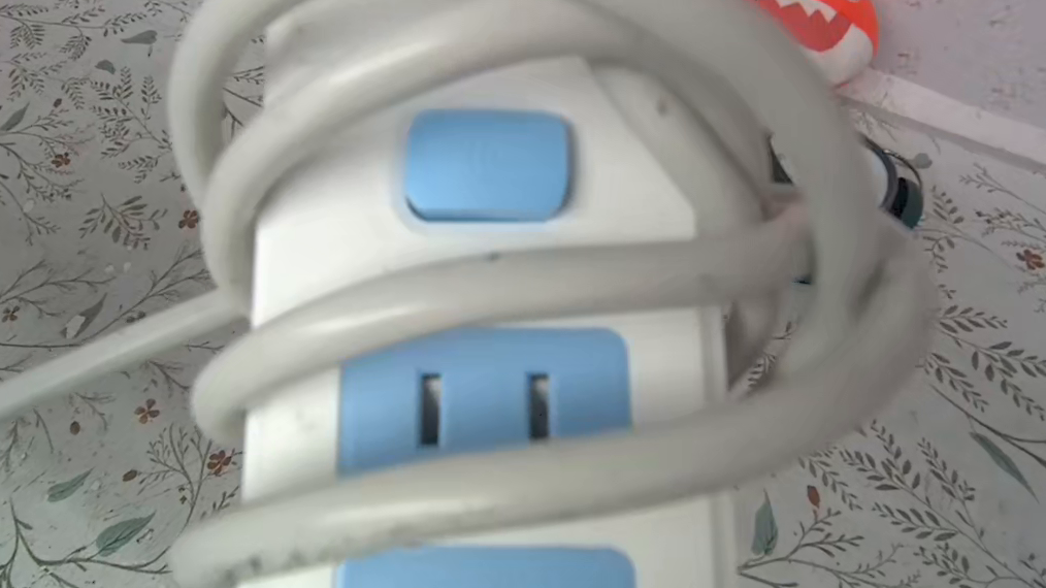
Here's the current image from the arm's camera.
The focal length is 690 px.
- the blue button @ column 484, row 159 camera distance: 8 centimeters.
